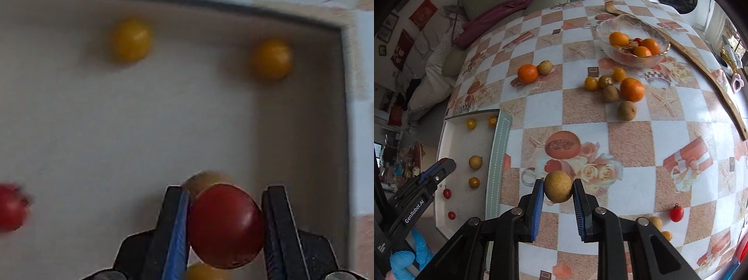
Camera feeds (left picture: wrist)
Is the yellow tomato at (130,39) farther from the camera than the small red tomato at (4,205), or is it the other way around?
The yellow tomato.
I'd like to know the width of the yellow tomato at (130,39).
22 mm.
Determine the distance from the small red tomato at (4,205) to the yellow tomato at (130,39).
101 mm.
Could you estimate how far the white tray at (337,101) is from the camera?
204 mm.
